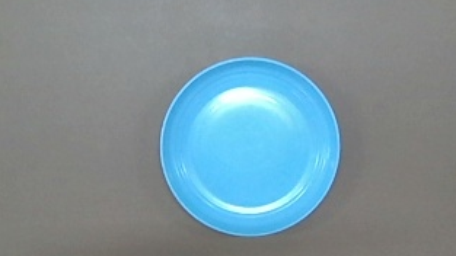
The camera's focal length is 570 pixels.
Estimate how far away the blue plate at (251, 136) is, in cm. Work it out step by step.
Actual size ~ 19.7 cm
Edge pixels: (187, 210), (312, 84)
Apparent size = sqrt((312 - 187)**2 + (210 - 84)**2) = 177 px
Distance from the camera = focal length * actual size / apparent size = 570 * 19.7 / 177 = 63.4 cm
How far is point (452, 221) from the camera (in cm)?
66.7
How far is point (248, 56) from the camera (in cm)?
63.5
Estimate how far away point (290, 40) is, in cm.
63.3
